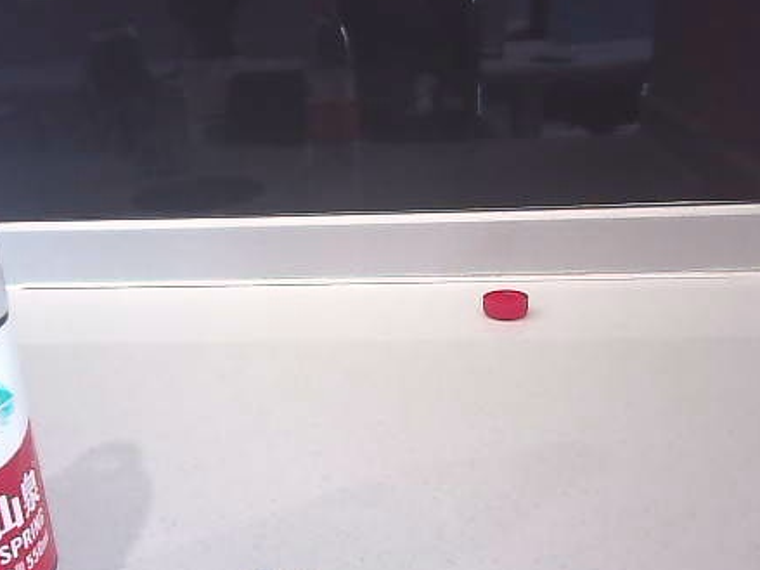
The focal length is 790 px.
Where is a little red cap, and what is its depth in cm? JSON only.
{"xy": [506, 305], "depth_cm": 58.3}
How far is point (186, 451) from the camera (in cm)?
42.1
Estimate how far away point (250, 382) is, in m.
0.501
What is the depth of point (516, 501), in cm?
36.2
